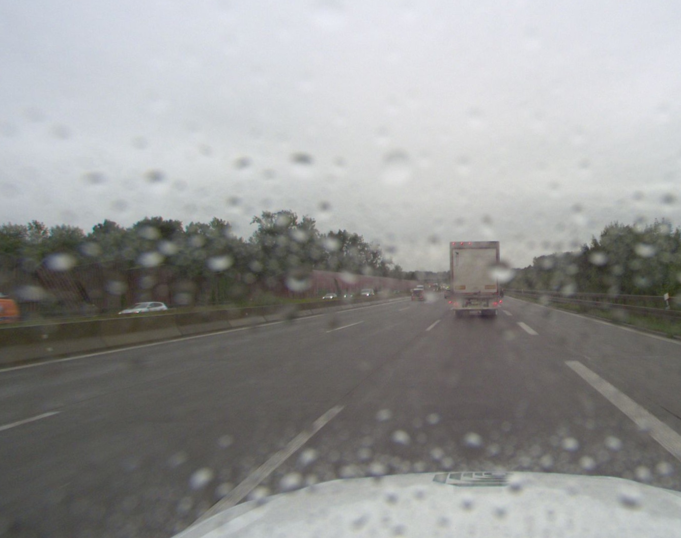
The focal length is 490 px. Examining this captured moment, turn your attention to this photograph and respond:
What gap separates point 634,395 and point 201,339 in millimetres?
14010

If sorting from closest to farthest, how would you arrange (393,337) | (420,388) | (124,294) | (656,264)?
(420,388), (393,337), (656,264), (124,294)

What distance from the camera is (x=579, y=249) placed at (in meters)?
45.8

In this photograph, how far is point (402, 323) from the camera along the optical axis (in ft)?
72.6

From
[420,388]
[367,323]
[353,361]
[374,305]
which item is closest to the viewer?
[420,388]

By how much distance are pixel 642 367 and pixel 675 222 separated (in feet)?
103

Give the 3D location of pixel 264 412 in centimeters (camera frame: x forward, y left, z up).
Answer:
(654, 88, -177)

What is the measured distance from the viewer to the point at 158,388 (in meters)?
8.75

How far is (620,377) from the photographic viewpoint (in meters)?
7.23

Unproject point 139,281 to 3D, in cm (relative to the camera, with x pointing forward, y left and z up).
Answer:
(5264, 1792, -127)

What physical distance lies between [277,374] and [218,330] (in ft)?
40.4

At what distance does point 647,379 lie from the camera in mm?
6887

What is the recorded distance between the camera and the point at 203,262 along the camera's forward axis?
246 feet

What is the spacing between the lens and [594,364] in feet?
28.5

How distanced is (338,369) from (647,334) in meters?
10.1

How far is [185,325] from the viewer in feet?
64.2

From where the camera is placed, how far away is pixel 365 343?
14223mm

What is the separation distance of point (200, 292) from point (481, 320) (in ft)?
143

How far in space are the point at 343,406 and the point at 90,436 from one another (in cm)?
266

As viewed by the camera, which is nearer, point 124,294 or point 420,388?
point 420,388

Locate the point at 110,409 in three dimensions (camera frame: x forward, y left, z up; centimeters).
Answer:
(736, 287, -182)

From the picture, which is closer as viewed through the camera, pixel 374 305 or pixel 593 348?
pixel 593 348

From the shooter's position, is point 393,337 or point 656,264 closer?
point 393,337
